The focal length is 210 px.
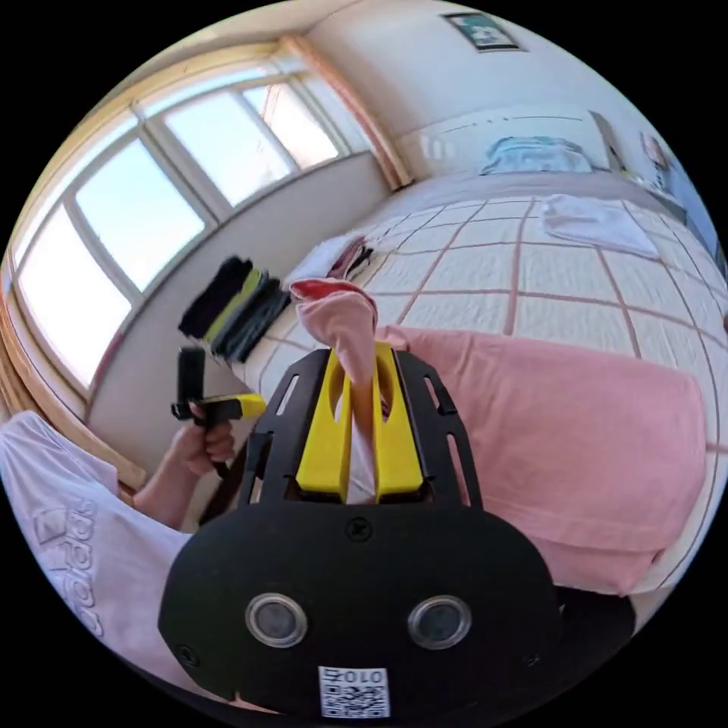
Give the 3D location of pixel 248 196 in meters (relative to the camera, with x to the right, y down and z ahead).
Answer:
(-0.697, -1.049, 0.895)

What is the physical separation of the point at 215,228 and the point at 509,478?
4.436 feet

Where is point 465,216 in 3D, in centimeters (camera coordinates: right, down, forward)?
(29.7, -45.9, 48.9)

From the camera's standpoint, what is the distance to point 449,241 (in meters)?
0.43

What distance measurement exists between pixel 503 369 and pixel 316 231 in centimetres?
129.7

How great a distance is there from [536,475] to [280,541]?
0.625 ft

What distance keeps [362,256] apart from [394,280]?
19.3 centimetres

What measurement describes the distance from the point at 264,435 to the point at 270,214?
4.320ft

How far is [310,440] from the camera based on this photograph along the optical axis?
71mm

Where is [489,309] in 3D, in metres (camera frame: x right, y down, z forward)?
(0.167, -0.083, 0.250)

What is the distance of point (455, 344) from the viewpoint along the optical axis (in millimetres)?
226

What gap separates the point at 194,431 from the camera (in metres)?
0.24

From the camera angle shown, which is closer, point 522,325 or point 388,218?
point 522,325

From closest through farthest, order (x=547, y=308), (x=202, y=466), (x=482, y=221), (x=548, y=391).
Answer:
(x=548, y=391)
(x=547, y=308)
(x=202, y=466)
(x=482, y=221)

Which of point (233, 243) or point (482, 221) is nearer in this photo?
point (482, 221)

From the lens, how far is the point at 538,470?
0.425ft

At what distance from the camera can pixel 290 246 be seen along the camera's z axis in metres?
1.02

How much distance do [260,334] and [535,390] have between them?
2.413ft

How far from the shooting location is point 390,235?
0.66 metres

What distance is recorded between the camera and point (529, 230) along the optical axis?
309 mm

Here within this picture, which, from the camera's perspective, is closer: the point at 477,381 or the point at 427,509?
the point at 427,509

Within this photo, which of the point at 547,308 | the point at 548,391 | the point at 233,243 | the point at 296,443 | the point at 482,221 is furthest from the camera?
the point at 233,243

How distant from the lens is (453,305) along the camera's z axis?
0.29 metres
